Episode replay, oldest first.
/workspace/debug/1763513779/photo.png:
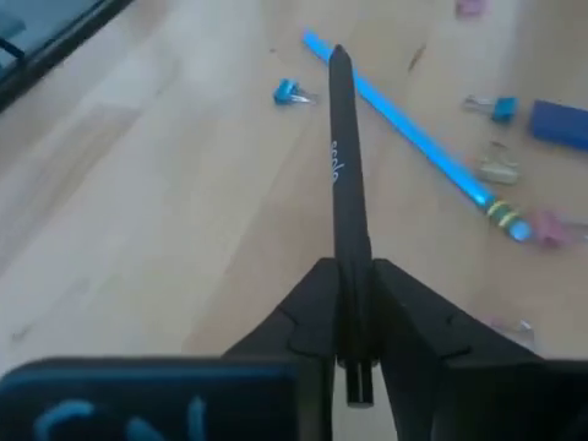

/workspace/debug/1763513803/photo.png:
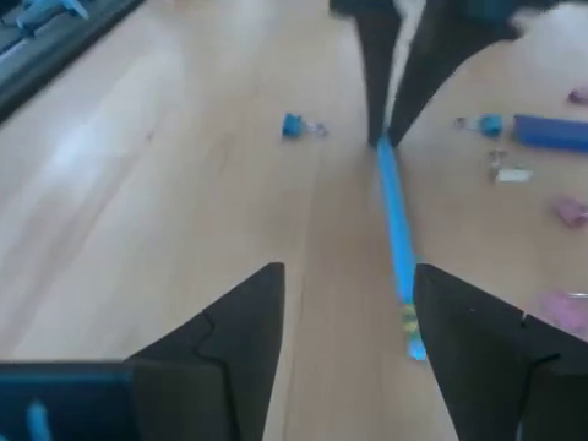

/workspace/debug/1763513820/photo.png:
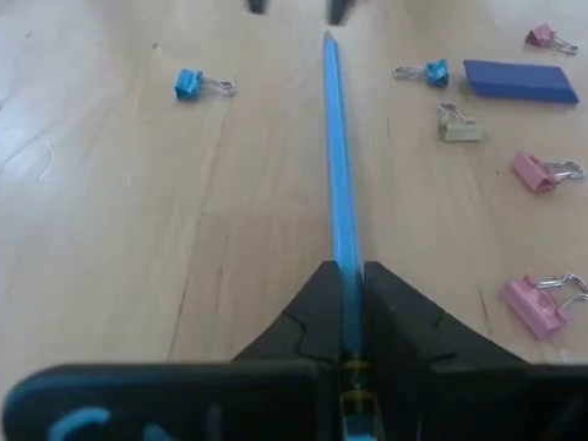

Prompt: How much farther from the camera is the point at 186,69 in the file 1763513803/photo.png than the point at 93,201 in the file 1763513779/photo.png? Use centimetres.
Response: 9 cm

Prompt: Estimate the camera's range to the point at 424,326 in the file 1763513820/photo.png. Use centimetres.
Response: 7 cm

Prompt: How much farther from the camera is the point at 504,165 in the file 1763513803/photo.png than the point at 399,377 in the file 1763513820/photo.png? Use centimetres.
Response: 13 cm

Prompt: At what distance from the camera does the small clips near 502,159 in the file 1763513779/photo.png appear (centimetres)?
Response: 18 cm

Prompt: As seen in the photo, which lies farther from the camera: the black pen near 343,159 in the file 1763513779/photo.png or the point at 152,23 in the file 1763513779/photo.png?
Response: the point at 152,23 in the file 1763513779/photo.png

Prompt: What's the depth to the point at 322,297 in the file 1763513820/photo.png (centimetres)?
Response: 8 cm

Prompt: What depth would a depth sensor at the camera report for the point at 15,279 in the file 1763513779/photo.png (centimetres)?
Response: 17 cm

